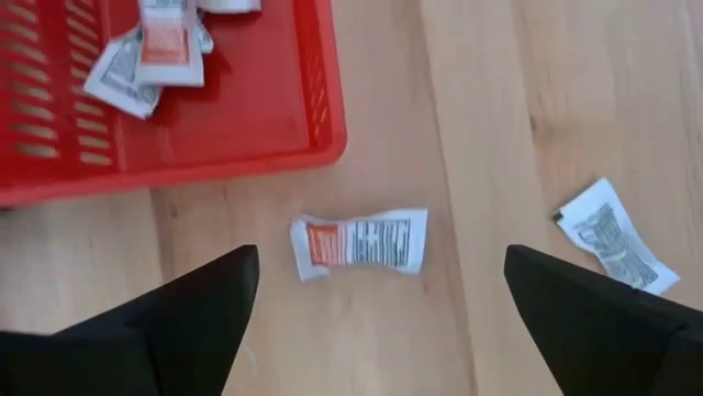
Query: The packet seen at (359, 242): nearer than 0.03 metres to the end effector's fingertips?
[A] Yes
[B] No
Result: B
